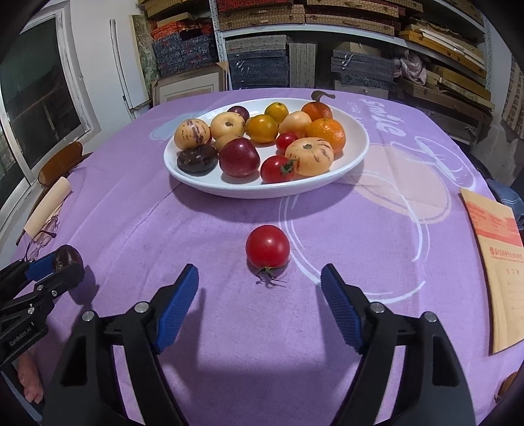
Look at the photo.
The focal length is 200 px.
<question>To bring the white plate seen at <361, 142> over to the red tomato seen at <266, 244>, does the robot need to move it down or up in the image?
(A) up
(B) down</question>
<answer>B</answer>
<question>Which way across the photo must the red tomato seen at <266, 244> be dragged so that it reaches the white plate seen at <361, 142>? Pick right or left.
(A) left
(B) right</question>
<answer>B</answer>
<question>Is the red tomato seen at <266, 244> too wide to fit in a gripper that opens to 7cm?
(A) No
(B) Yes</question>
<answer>A</answer>
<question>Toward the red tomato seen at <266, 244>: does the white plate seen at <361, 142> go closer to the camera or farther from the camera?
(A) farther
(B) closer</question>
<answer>B</answer>
